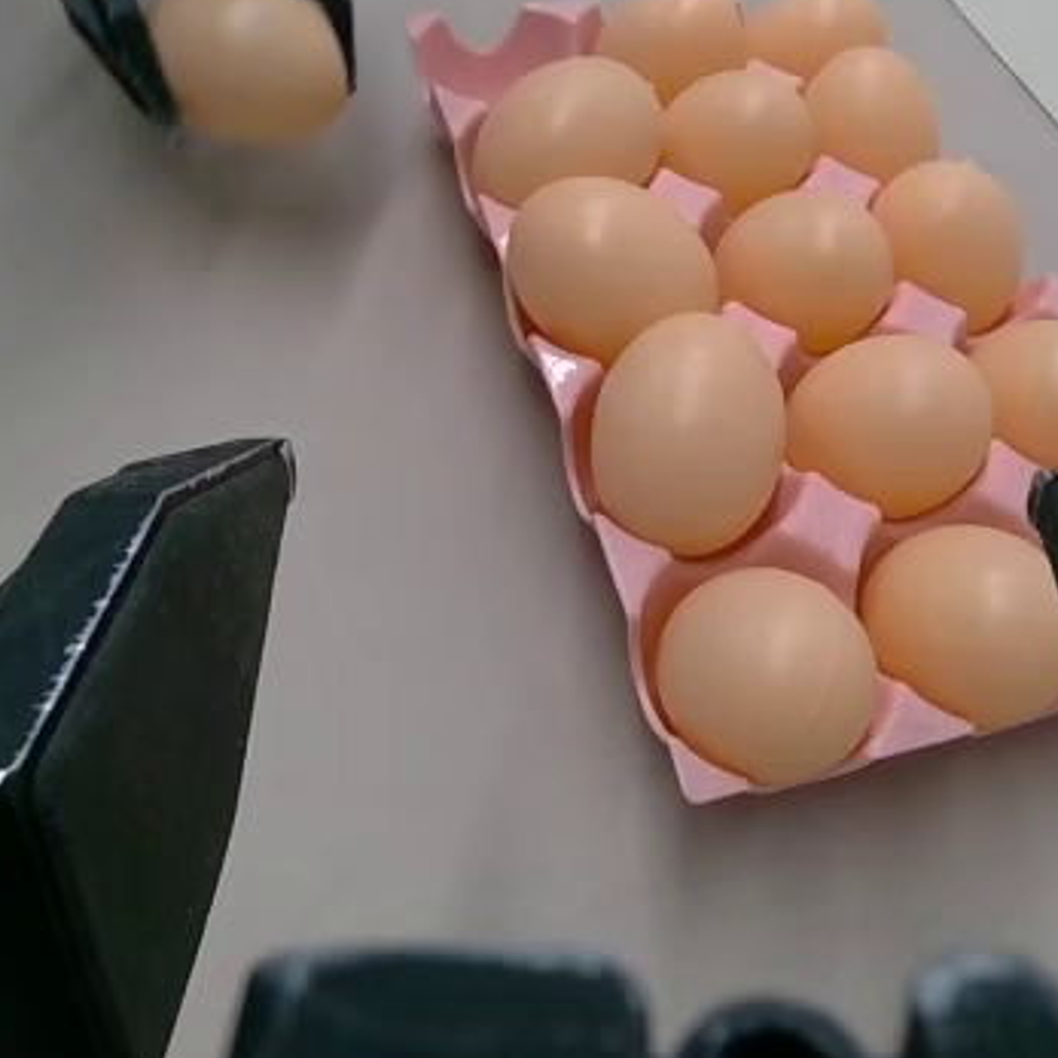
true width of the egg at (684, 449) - 3.7 cm.
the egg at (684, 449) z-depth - 23.2 cm.
